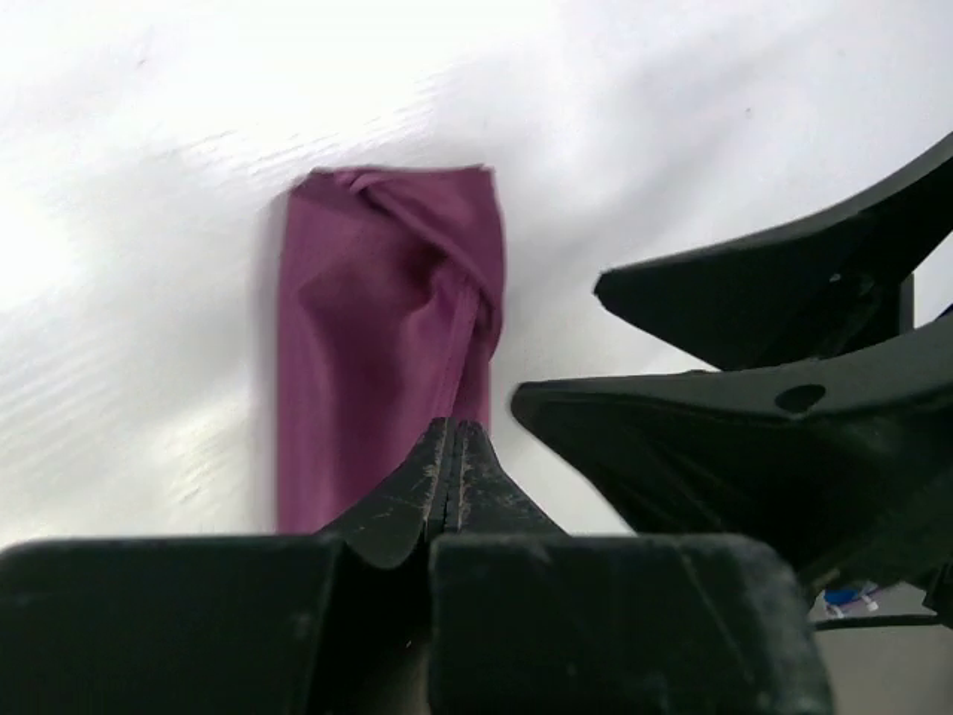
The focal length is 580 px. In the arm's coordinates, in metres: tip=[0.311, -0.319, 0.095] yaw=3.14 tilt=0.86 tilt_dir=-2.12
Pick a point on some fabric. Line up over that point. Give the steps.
Fabric: pixel (392, 256)
Where the gripper would land: (359, 380)
Error right in the image ≈ 0.014 m
Error up in the image ≈ 0.044 m
Image right, in the arm's axes = (cos(yaw), sin(yaw)) = (cos(3.14), sin(3.14)) = (-1.000, 0.002)
Image up, in the arm's axes = (-sin(yaw), cos(yaw)) = (-0.002, -1.000)
Move = error right · image right + error up · image up = 0.014 · (-1.000, 0.002) + 0.044 · (-0.002, -1.000) = (-0.014, -0.044) m
New position = tip + move = (0.311, -0.319) + (-0.014, -0.044) = (0.297, -0.363) m
Length of the move = √((-0.014)² + (-0.044)²) = 0.046 m
Lined up before the move (within 0.02 m)? 0.046 ≥ 0.02, so no
